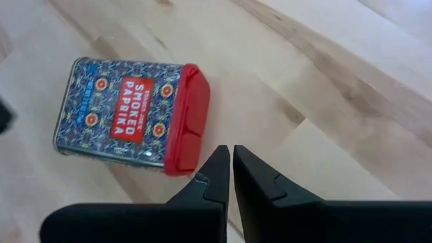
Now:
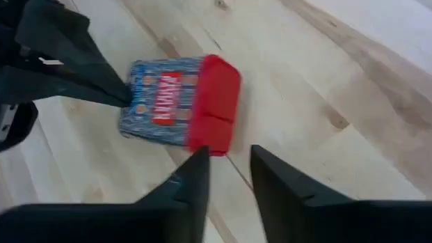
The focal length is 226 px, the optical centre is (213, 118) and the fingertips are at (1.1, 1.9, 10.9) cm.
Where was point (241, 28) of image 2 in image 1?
[187, 24]
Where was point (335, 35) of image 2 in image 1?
[281, 28]
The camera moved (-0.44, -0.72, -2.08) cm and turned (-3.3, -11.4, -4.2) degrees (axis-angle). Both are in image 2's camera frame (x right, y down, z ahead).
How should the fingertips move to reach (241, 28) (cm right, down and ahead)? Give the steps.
In image 1: (187, 24)
Lens distortion: small
Corrected for the turn = (187, 24) rotated by (3.3, 11.4, 4.2) degrees = (240, 8)
Shift in y = 8 - 28 = -20 px
Pixels from centre = 8 - 118 = -110 px
Depth = (focal length * move down - pixels from centre * move ahead) / shift = (226 * (-0.72) - (-110) * (-2.08)) / (-20) = (-162.72 - 228.8) / (-20) = -391.52 / (-20) = 19.6 cm
Right of the camera = (x - centre x) * depth / focal length = (241 - 213) * 19.6 / 226 = 2.4 cm
Down from the camera = (y - centre y) * depth / focal length = (28 - 118) * 19.6 / 226 = -7.8 cm
From the fingertips = (right, down, depth) - fingertips = (2.4, -7.8, 19.6) - (1.1, 1.9, 10.9) = (1.3, -9.7, 8.7) cm
Would closing now pinch that exact spot? no
